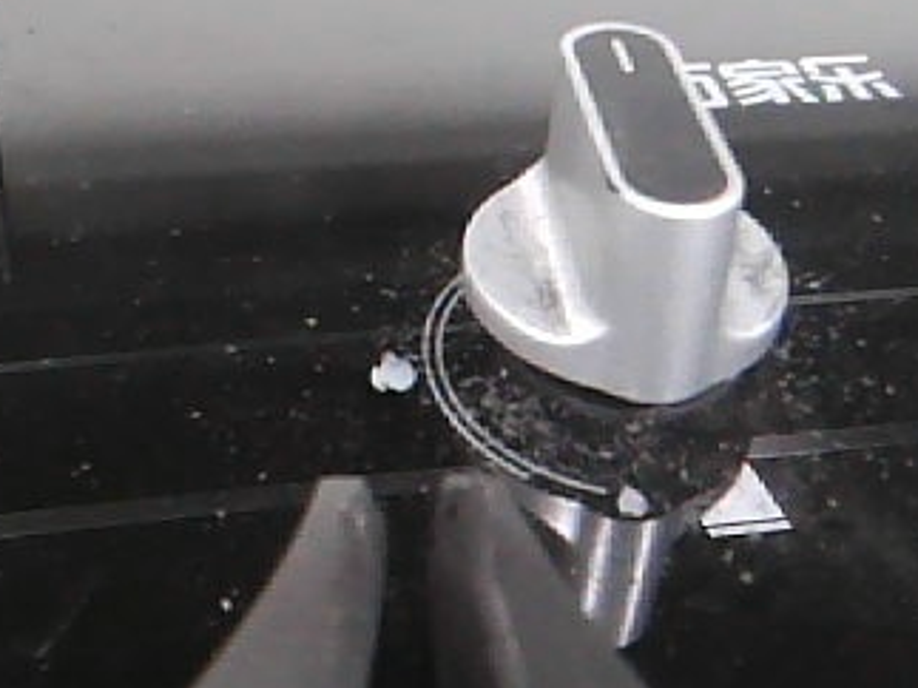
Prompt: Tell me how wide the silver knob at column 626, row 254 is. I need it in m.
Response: 0.038

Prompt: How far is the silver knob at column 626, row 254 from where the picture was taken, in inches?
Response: 6.3

